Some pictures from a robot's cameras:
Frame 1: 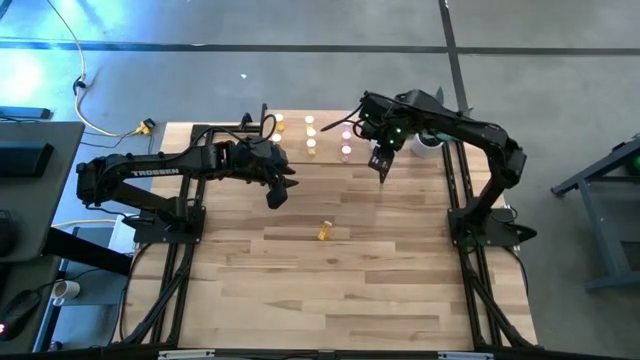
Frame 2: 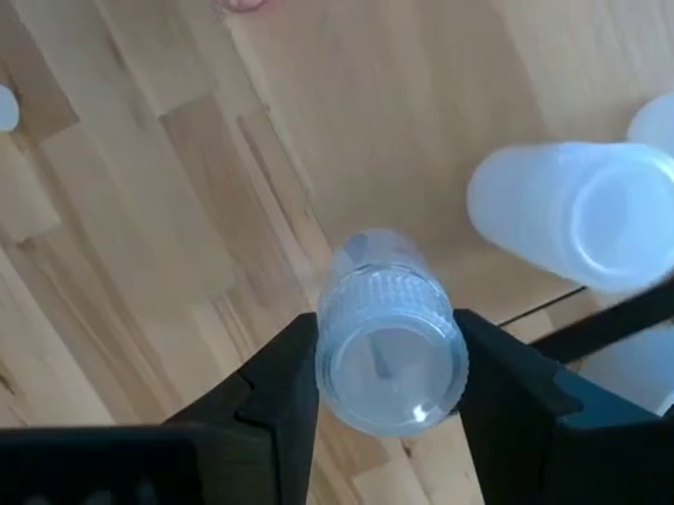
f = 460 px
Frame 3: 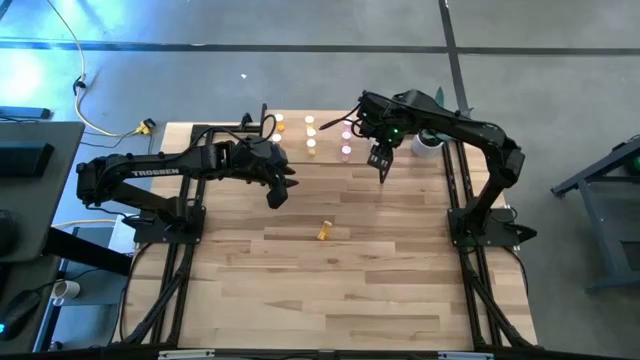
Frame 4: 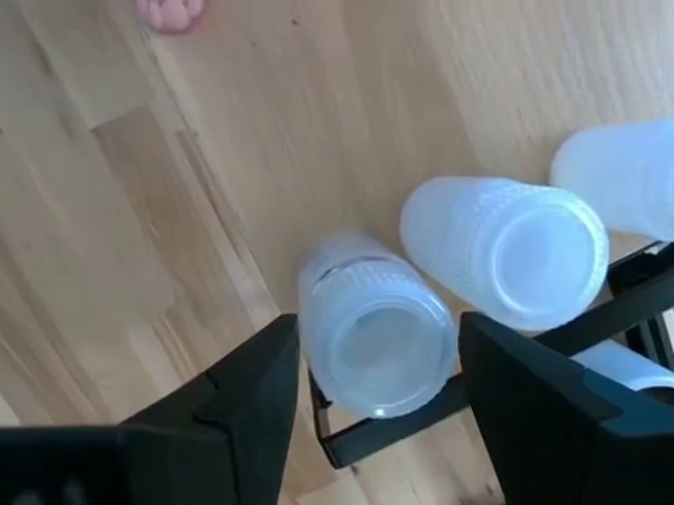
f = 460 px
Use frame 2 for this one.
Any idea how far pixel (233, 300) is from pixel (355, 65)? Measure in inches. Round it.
8 inches.
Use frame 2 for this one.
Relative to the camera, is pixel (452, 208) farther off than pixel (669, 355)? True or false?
False.
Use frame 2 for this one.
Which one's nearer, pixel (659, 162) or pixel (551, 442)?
Pixel (551, 442).
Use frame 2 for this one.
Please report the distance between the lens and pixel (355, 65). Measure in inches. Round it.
6 inches.
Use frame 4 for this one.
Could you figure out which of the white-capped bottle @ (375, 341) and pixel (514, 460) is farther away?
The white-capped bottle @ (375, 341).
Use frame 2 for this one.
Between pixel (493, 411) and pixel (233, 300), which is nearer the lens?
Pixel (493, 411).
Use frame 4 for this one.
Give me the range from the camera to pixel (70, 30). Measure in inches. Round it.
10 inches.
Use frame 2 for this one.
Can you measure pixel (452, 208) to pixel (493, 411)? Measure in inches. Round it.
3 inches.
